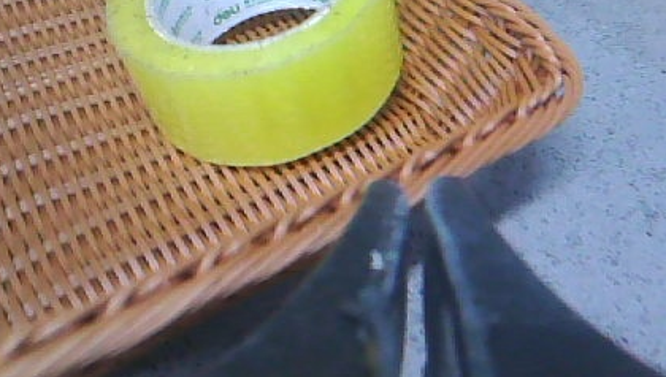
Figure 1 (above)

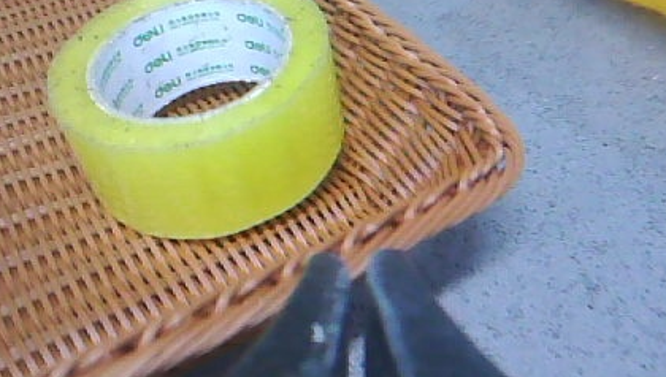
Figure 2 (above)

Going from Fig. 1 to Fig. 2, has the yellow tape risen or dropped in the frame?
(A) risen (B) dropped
B
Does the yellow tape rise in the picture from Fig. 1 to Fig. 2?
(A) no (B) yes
A
